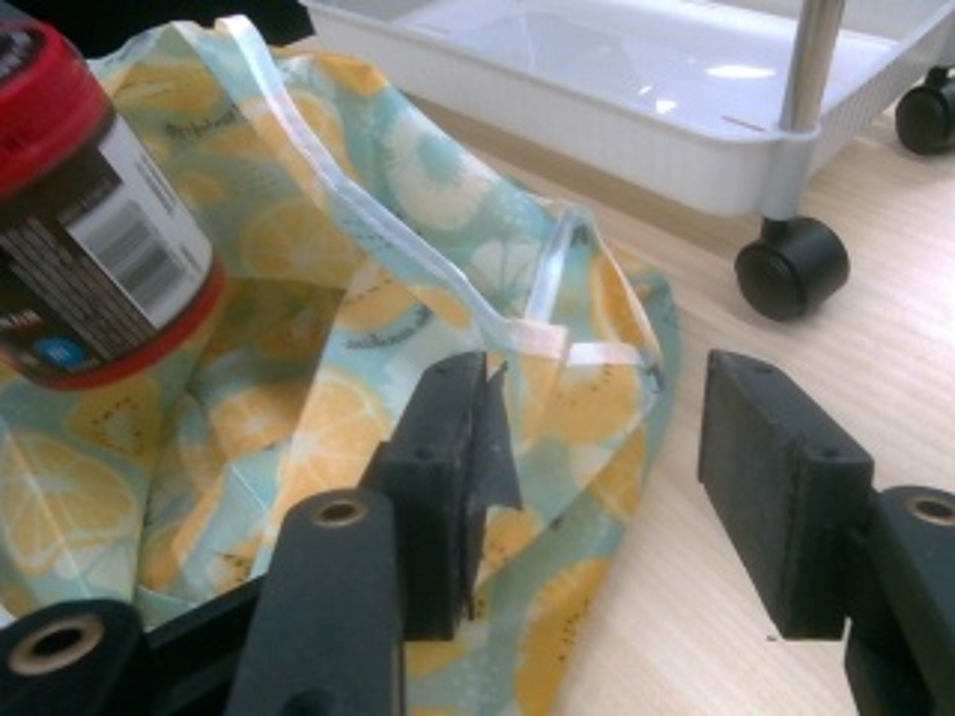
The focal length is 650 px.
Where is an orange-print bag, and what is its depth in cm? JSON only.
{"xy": [111, 490], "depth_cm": 18.6}
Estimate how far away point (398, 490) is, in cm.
7.2
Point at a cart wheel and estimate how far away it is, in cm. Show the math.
Position in the image: (795, 264)
Edge pixels: (752, 305), (828, 229)
Apparent span = √((828 − 752)² + (305 − 229)²) = 107 px
True span ≈ 4.0 cm
Distance = focal length × true span / apparent span = 650 × 4.0 / 107 = 24.3 cm
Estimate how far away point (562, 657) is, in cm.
16.5
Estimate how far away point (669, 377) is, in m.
0.24
